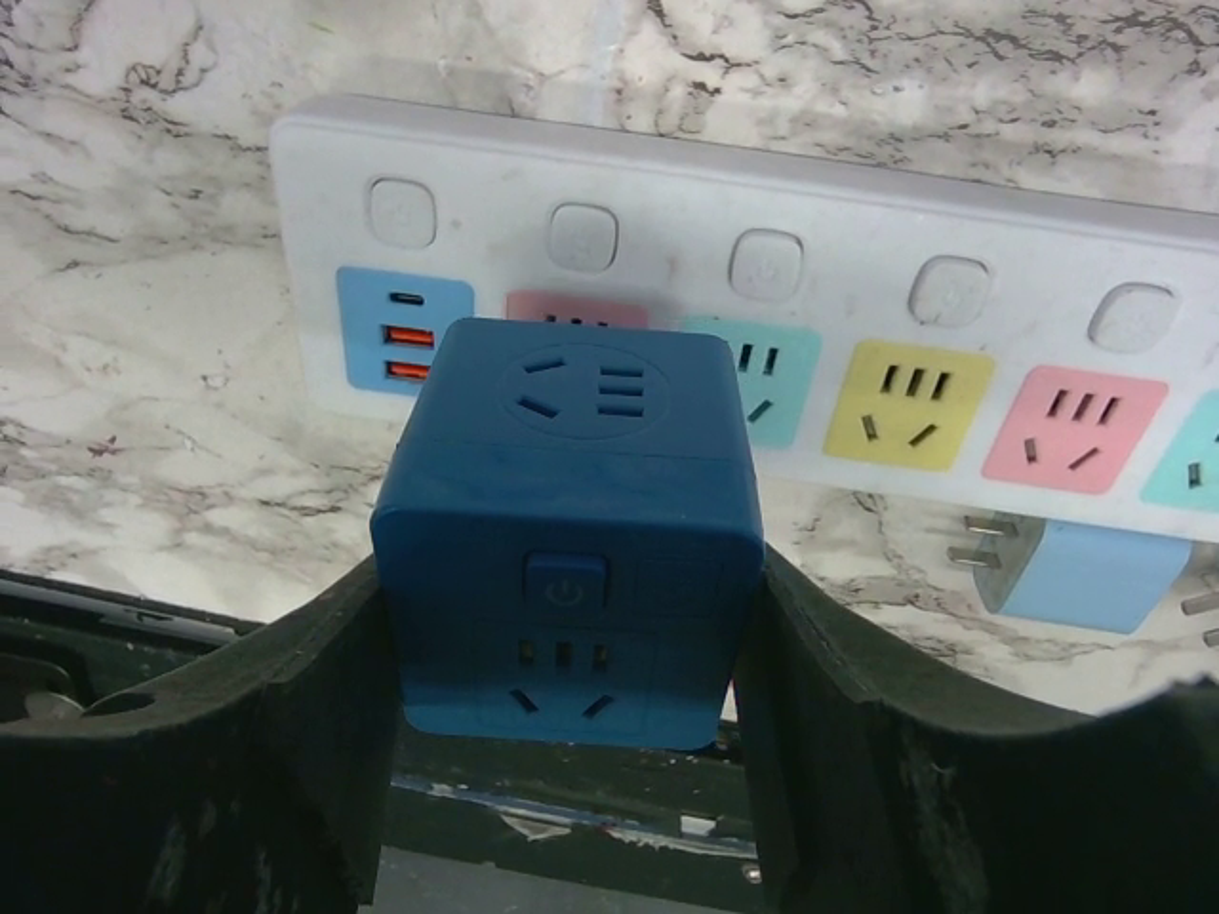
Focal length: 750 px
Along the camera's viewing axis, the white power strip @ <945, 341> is 6.9 inches out.
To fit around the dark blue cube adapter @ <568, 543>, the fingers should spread 2.3 inches.
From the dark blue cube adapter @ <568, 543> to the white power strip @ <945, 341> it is 4.4 inches.
